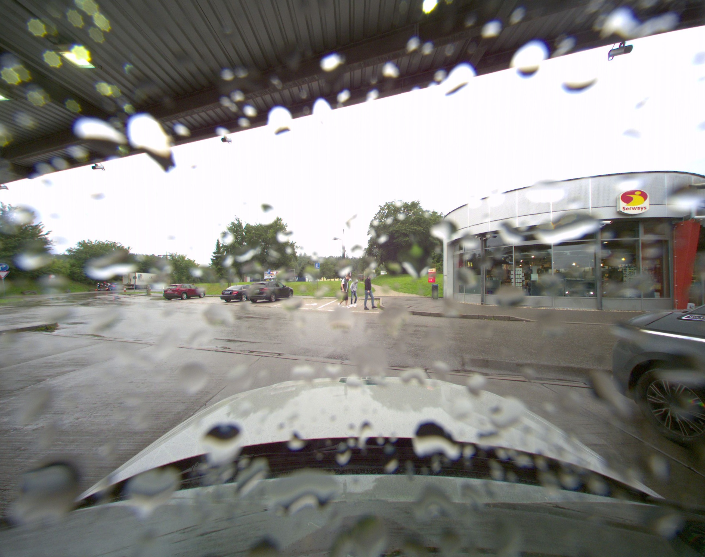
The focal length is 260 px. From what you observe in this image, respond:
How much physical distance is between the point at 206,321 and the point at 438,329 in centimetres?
860

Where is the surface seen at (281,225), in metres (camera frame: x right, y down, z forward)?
(-15.06, -10.21, 52.68)

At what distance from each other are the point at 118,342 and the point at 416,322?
27.6ft

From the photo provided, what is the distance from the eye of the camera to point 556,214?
444 inches

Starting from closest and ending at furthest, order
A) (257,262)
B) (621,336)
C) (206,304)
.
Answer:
(621,336)
(206,304)
(257,262)

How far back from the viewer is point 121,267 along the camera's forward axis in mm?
59899

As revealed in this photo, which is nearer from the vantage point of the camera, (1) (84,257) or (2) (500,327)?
(2) (500,327)

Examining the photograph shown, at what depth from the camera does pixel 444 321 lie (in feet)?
30.7

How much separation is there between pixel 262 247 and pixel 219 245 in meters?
7.61

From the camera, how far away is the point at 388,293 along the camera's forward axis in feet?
75.1

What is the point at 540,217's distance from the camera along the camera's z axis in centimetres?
1163

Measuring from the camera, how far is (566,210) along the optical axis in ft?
36.5

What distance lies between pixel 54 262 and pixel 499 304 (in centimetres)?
7354

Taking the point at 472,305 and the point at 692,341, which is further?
the point at 472,305

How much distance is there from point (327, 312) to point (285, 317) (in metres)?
2.34

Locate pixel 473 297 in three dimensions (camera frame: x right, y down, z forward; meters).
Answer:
(6.43, 1.14, 14.62)

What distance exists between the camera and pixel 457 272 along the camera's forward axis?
16.8 meters

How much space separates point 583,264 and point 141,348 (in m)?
25.6

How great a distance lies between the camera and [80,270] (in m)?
52.2

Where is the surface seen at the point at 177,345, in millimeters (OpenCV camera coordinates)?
(-4340, 1629, 6349)

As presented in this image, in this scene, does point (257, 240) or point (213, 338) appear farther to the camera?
point (257, 240)

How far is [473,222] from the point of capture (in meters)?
14.0

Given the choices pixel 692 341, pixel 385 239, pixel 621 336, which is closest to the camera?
pixel 692 341
